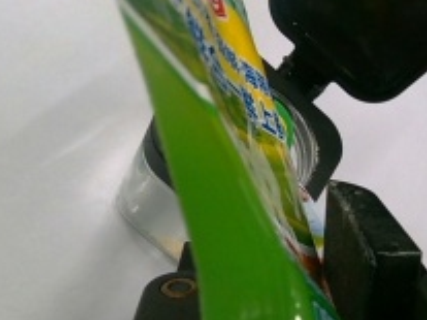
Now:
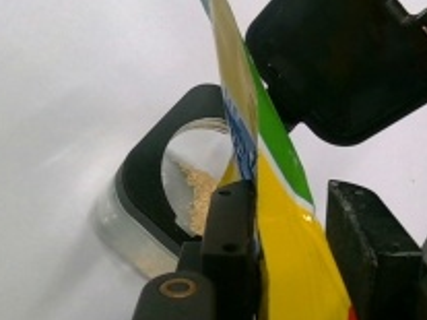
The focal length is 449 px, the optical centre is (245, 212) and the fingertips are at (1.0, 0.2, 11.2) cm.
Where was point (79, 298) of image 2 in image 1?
[107, 285]
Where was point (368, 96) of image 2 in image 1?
[403, 40]
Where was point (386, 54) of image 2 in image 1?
[420, 4]
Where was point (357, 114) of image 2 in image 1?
[391, 64]
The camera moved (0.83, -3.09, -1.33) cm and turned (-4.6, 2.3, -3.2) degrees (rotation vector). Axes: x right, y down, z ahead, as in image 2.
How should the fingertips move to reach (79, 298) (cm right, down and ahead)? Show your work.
Same point in image 1: (107, 285)
Lens distortion: small
Corrected for the turn = (107, 285) rotated by (4.6, -2.3, 3.2) degrees = (85, 241)
Shift in y = 241 − 298 = -57 px
Pixels from centre = 241 − 212 = 29 px
Depth = (focal length × move down − pixels from centre × move ahead) / shift = (449 × (-3.09) − 29 × (-1.33)) / (-57) = (-1387.41 − (-38.57)) / (-57) = -1348.84 / (-57) = 23.7 cm
Right of the camera = (x − centre x) × depth / focal length = (79 − 245) × 23.7 / 449 = -8.8 cm
Down from the camera = (y − centre y) × depth / focal length = (298 − 212) × 23.7 / 449 = 4.5 cm
From the fingertips = (right, down, depth) − fingertips = (-8.8, 4.5, 23.7) − (1.0, 0.2, 11.2) = (-9.8, 4.3, 12.5) cm
Between the fingers? no
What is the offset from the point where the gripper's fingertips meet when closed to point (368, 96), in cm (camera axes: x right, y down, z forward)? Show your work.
Same point in image 1: (403, 40)
Lens distortion: small
Corrected for the turn = (403, 40) rotated by (4.6, -2.3, 3.2) degrees = (398, 9)
Shift in y = 9 − 96 = -87 px
Pixels from centre = 9 − 212 = -203 px
Depth = (focal length × move down − pixels from centre × move ahead) / shift = (449 × (-3.09) − (-203) × (-1.33)) / (-87) = (-1387.41 − 269.99) / (-87) = -1657.4 / (-87) = 19.1 cm
Right of the camera = (x − centre x) × depth / focal length = (368 − 245) × 19.1 / 449 = 5.2 cm
Down from the camera = (y − centre y) × depth / focal length = (96 − 212) × 19.1 / 449 = -4.9 cm
From the fingertips = (right, down, depth) − fingertips = (5.2, -4.9, 19.1) − (1.0, 0.2, 11.2) = (4.2, -5.1, 7.9) cm
Between the fingers? no
